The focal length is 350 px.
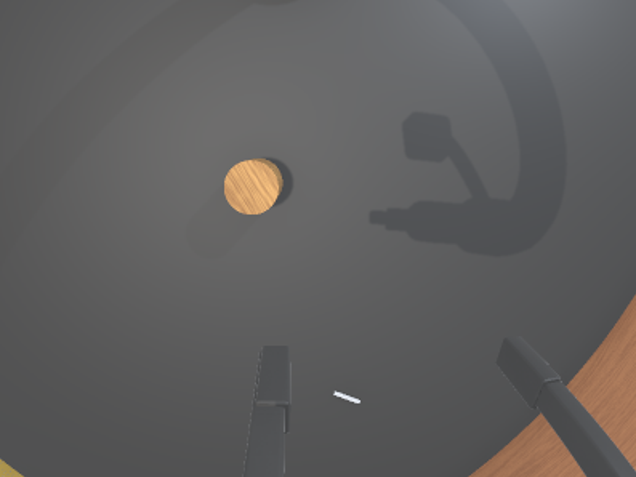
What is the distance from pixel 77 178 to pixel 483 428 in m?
0.661

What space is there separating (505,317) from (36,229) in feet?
2.025

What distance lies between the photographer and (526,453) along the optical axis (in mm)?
412

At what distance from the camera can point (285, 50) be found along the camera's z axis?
12.12 inches

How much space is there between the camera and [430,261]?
36.8cm

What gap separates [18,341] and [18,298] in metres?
0.092

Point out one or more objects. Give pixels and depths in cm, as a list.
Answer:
- cylinder (253, 186): 30.1 cm

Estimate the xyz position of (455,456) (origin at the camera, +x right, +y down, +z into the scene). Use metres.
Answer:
(0.238, 0.346, 0.459)

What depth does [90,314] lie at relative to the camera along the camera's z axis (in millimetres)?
382

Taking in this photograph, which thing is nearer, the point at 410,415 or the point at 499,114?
the point at 499,114

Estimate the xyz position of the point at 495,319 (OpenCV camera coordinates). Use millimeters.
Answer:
(225, 95, 389)

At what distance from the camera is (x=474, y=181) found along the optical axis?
0.345 metres

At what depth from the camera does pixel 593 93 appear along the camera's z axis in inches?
12.33

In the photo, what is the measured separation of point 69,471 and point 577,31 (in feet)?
3.818

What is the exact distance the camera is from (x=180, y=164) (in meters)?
0.336

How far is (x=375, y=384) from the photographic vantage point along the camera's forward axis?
1.352 ft
